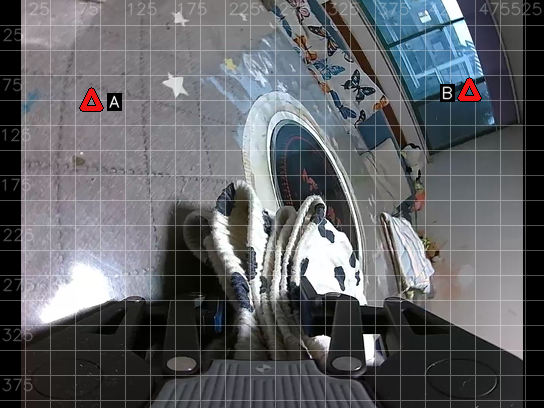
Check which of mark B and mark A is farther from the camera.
Mark B

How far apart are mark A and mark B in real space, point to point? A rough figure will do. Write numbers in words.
Three thousand four hundred eighty-four millimetres

